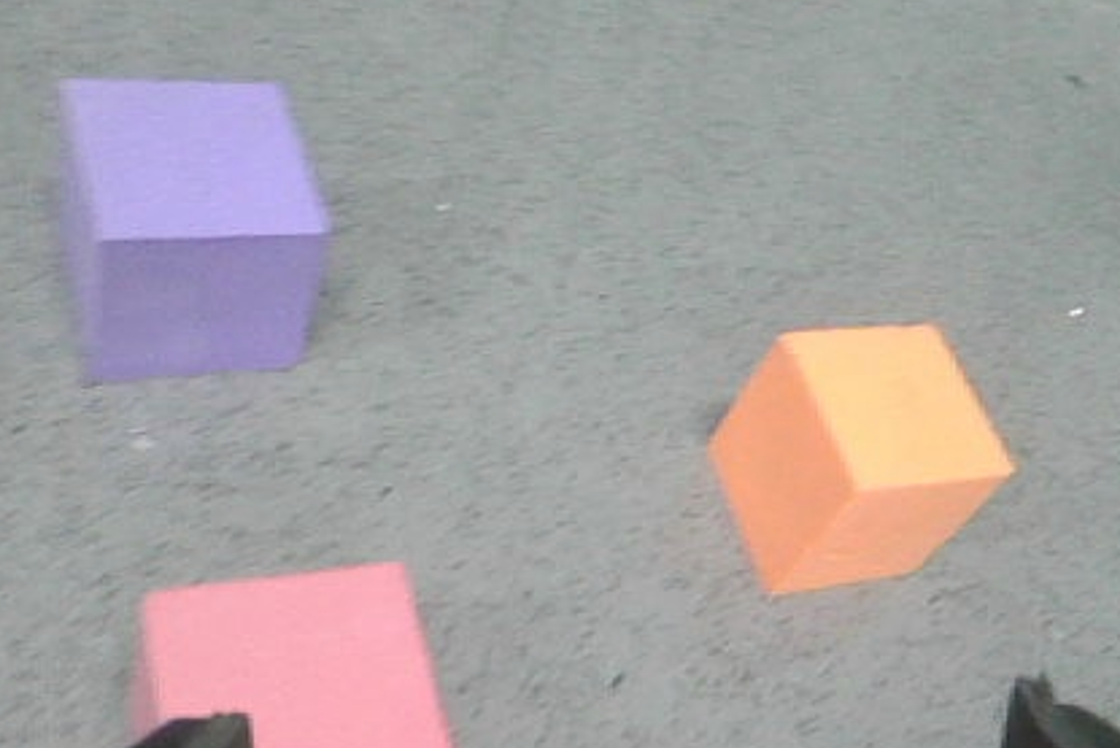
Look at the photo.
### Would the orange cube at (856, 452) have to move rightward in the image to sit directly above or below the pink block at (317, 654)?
no

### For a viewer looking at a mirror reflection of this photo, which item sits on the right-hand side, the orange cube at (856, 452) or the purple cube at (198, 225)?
the purple cube

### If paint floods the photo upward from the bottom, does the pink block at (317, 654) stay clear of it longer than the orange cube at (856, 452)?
no

